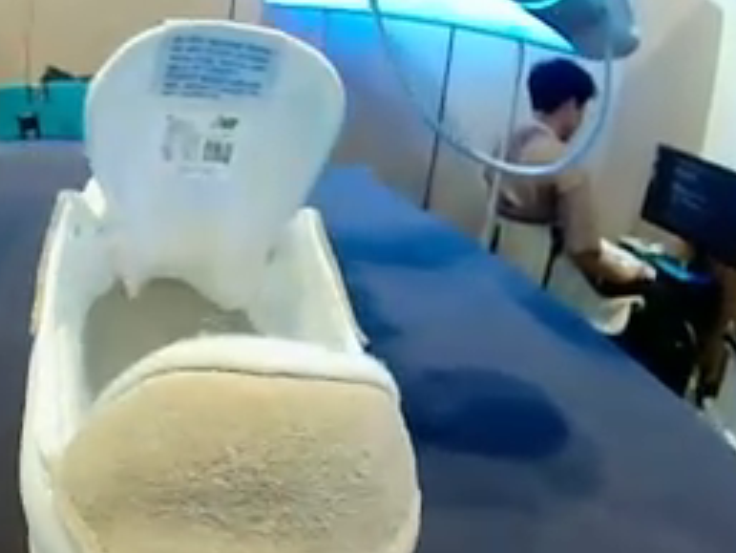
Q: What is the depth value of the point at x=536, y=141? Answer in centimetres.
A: 188
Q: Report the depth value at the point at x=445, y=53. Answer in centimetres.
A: 215
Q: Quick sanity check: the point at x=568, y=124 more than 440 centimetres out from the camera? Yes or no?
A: No.
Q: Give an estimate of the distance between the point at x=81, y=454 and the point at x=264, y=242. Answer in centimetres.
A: 13
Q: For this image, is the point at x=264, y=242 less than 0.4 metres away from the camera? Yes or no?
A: Yes.
